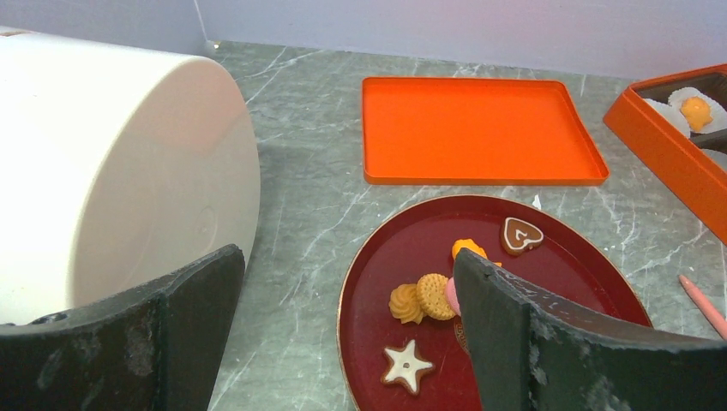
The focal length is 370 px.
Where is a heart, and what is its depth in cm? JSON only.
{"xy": [521, 237], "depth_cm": 41.7}
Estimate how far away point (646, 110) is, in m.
0.487
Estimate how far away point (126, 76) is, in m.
0.197
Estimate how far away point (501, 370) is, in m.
0.098
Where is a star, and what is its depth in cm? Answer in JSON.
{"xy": [410, 366], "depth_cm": 33.5}
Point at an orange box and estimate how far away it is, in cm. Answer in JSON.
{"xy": [693, 175], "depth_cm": 45.0}
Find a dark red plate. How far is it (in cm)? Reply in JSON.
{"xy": [405, 252], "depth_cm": 41.4}
